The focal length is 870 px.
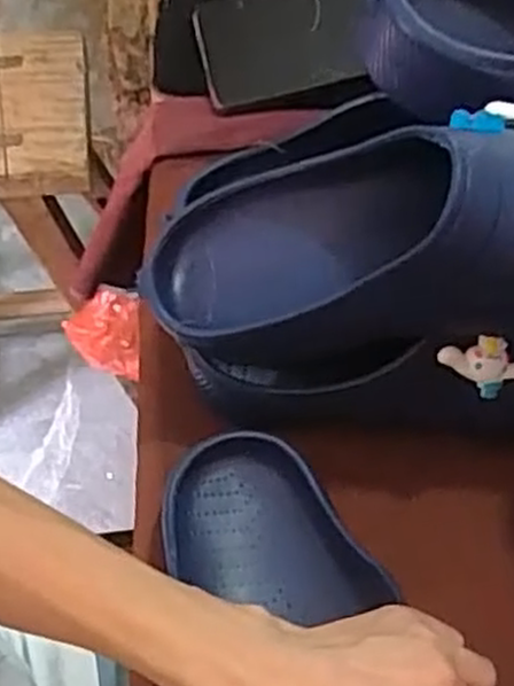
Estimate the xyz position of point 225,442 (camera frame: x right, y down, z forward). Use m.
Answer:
(-0.017, 0.055, 0.472)

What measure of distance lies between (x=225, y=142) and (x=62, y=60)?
317 millimetres

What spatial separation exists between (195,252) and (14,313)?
2.365ft

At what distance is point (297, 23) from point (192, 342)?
0.917ft

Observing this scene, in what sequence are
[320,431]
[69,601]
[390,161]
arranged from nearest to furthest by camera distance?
[69,601]
[390,161]
[320,431]

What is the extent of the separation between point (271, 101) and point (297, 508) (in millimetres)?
289

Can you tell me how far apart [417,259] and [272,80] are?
292 mm

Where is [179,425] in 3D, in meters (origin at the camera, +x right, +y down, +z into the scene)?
(-0.044, 0.049, 0.511)

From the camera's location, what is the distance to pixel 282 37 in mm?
624

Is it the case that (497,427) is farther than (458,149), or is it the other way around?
(497,427)

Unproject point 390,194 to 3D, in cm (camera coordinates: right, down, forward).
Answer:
(6.8, -7.4, 44.9)

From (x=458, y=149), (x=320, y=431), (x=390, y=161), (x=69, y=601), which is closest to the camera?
(x=69, y=601)

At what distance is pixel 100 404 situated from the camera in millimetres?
1278

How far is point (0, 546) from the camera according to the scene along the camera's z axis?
34.1cm

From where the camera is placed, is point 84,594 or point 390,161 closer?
point 84,594

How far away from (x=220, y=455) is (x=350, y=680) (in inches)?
6.83

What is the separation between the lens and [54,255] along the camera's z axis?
90.2 centimetres

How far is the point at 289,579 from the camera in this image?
45.5 centimetres

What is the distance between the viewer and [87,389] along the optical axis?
129.0 centimetres

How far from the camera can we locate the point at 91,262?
2.215ft

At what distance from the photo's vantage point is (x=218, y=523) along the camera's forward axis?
0.467 meters

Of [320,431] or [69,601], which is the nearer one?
[69,601]

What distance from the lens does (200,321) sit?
45.8 cm
